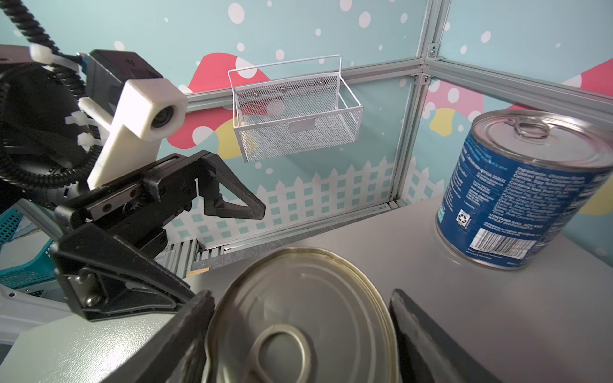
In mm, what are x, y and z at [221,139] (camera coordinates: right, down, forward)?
(-207, -105, 556)

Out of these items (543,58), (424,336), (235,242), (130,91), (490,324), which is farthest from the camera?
(235,242)

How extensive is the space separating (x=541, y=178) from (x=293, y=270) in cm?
17.4

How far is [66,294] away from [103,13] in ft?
1.574

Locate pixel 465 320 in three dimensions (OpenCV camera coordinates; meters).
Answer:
(0.134, 0.105, 0.174)

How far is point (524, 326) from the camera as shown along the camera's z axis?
0.167 m

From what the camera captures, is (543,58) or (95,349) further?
(543,58)

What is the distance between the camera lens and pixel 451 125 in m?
0.539

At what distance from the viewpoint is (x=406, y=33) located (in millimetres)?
522

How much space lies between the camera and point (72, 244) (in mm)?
116

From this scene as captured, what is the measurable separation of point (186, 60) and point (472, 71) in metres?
0.586

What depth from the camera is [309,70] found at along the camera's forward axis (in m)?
0.512

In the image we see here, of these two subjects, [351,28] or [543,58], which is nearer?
[543,58]

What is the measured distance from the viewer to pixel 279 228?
791 millimetres

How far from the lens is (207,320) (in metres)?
0.084

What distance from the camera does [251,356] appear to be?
75 mm

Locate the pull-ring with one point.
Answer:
(282, 351)

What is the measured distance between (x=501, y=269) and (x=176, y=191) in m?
0.311
